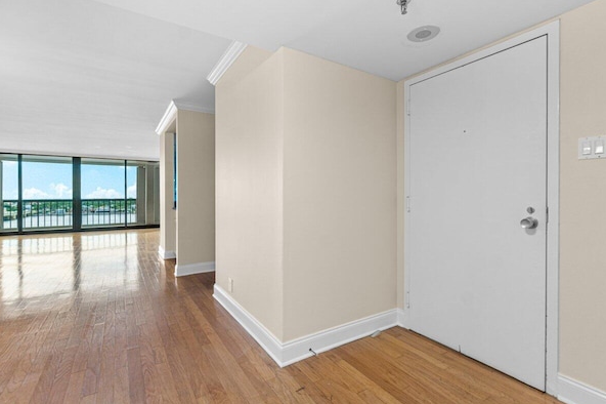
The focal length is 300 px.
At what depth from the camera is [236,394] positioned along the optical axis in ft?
5.95

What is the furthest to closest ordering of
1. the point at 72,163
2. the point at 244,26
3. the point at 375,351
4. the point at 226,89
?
the point at 72,163 > the point at 226,89 > the point at 375,351 > the point at 244,26

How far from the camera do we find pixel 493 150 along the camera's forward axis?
2.02m

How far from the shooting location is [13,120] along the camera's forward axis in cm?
555

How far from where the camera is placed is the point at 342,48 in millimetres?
2149

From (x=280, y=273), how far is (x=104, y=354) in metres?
1.46

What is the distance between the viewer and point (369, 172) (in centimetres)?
256

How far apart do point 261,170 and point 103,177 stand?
34.1 ft

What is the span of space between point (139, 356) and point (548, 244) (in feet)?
9.40

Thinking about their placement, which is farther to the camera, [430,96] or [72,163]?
[72,163]

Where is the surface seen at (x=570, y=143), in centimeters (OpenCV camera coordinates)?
(154, -34, 168)

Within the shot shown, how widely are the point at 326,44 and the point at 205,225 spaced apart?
3517 millimetres

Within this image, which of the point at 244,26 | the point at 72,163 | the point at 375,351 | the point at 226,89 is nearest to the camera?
the point at 244,26

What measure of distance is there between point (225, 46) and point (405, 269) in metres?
2.65

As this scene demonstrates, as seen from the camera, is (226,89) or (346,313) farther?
(226,89)

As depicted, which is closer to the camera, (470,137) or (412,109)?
(470,137)

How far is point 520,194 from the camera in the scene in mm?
1890

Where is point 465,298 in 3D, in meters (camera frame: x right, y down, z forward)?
(1.22, 0.72, 2.21)

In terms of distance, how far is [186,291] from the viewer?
377cm

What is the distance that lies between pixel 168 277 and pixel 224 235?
179 cm

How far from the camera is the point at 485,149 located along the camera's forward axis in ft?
6.78

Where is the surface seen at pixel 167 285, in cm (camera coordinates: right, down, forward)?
(-181, 112, 403)

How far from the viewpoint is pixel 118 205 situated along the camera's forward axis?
1069 cm
